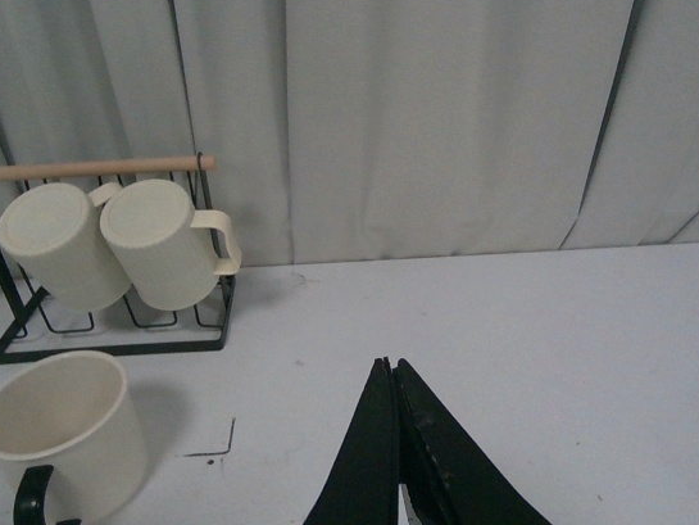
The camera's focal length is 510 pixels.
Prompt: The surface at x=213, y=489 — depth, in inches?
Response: 14.9 inches

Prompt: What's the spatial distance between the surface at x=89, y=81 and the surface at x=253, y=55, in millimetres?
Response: 162 millimetres

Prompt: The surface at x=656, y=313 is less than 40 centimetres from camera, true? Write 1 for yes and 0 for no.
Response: 0

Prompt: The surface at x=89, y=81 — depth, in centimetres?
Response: 47.3 centimetres

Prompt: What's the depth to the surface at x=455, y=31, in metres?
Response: 0.474 metres

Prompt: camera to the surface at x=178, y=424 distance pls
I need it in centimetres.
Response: 43.2 centimetres

